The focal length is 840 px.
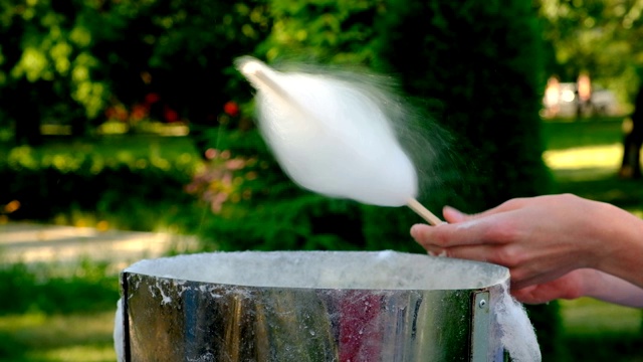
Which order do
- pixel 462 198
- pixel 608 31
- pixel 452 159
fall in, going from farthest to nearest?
pixel 608 31 > pixel 462 198 > pixel 452 159

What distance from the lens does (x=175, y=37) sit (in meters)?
8.90

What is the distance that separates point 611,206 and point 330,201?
3.20 metres

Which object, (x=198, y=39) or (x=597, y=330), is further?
(x=198, y=39)

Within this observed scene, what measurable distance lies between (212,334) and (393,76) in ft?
7.90

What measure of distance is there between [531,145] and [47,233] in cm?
680

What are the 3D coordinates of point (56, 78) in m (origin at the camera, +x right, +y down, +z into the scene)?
(-3.33, -1.28, 10.60)

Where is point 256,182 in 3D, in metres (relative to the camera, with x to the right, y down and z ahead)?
(-0.39, 0.01, 5.09)

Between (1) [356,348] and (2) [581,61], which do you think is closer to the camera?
(1) [356,348]

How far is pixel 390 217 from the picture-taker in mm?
3555

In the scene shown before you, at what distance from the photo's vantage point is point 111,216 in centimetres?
1001

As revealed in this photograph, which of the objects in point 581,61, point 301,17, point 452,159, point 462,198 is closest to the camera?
point 452,159

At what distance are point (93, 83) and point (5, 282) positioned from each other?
505 cm

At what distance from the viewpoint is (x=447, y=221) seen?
174cm

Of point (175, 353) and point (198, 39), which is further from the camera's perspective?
point (198, 39)

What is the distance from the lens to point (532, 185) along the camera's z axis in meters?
3.47

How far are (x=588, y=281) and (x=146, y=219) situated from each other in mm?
8214

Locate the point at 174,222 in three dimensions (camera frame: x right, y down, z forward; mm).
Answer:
(-1352, 383, 7738)

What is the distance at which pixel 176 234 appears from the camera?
26.6ft

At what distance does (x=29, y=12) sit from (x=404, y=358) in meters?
8.90

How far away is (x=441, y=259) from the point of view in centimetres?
151

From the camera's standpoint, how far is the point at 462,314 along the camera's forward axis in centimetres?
117

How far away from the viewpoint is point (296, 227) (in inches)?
182
